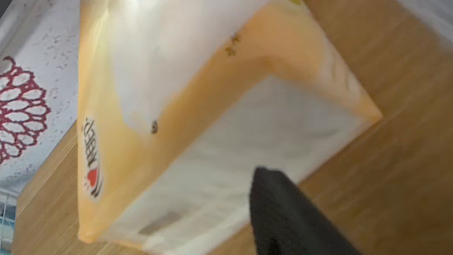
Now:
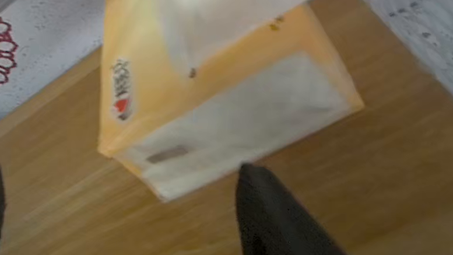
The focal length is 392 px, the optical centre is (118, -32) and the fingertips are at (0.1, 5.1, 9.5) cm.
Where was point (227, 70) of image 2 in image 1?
[189, 117]
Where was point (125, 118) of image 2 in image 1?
[96, 195]
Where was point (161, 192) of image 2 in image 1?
out of view
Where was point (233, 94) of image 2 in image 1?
[204, 145]
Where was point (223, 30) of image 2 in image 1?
[177, 66]
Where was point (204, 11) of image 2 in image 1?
[155, 45]
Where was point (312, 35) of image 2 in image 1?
[285, 45]
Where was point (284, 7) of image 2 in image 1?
[239, 21]
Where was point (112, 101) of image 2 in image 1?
[85, 172]
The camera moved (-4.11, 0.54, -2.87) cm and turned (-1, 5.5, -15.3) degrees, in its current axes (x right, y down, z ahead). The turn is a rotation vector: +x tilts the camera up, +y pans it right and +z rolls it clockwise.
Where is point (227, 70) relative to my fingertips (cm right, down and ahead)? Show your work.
In image 1: (189, 117)
Lens distortion: small
Without the rotation = (189, 117) rotated by (1, -5.5, 15.3) degrees = (111, 116)
Parallax in x = 111 - 227 = -116 px
Pixels from centre = 111 - 118 = -7 px
Depth = (focal length * move right - pixels from centre * move ahead) / parallax = (392 * (-4.11) - (-7) * (-2.87)) / (-116) = (-1611.12 - 20.09) / (-116) = -1631.21 / (-116) = 14.1 cm
Right of the camera: about 3.9 cm
Down from the camera: about 3.4 cm
From the fingertips = (right, down, depth) - fingertips = (3.9, 3.4, 14.1) - (0.1, 5.1, 9.5) = (3.8, -1.7, 4.6) cm
Would closing now pinch that exact spot? no
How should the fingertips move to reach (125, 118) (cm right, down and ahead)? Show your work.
In image 1: (96, 195)
Lens distortion: small
Without the rotation = (96, 195) rotated by (1, -5.5, 15.3) degrees = (0, 171)
Parallax in x = 0 - 125 = -125 px
Pixels from centre = 0 - 118 = -118 px
Depth = (focal length * move right - pixels from centre * move ahead) / parallax = (392 * (-4.11) - (-118) * (-2.87)) / (-125) = (-1611.12 - 338.66) / (-125) = -1949.78 / (-125) = 15.6 cm
Right of the camera: about 0.3 cm
Down from the camera: about 5.6 cm
From the fingertips = (right, down, depth) - fingertips = (0.3, 5.6, 15.6) - (0.1, 5.1, 9.5) = (0.2, 0.5, 6.1) cm
Would closing now pinch that exact spot? no
